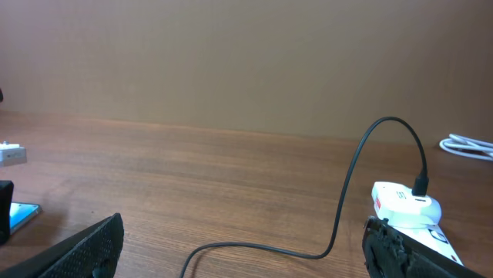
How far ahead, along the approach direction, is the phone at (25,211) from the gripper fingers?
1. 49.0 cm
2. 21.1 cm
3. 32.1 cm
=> 2. 21.1 cm
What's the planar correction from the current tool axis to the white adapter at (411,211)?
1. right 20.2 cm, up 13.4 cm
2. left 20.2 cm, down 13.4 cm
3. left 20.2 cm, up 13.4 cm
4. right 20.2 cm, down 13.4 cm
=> 4. right 20.2 cm, down 13.4 cm
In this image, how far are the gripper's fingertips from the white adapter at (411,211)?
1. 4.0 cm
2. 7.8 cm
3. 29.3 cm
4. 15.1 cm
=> 3. 29.3 cm
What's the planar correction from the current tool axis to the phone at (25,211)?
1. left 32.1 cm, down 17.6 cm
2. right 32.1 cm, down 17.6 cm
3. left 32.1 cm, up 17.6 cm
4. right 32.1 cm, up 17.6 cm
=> 1. left 32.1 cm, down 17.6 cm
